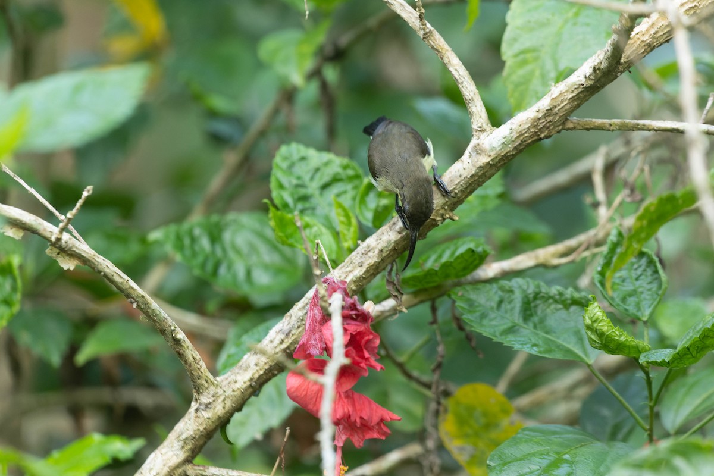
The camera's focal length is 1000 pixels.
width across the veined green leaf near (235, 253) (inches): 1.6
